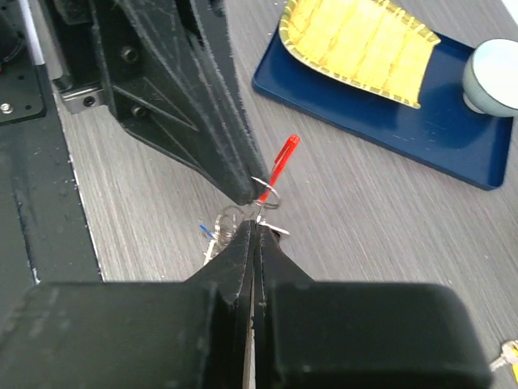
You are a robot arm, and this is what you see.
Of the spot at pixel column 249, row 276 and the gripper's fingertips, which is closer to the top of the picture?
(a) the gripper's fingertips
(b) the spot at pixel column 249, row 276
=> a
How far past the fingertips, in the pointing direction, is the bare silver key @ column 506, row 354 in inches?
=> 0.4 inches.
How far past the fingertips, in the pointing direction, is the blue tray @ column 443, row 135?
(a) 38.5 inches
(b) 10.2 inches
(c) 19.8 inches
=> b
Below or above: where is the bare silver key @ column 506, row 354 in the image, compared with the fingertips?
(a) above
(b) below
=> b
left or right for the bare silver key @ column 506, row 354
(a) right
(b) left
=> a
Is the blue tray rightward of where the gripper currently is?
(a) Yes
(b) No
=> a
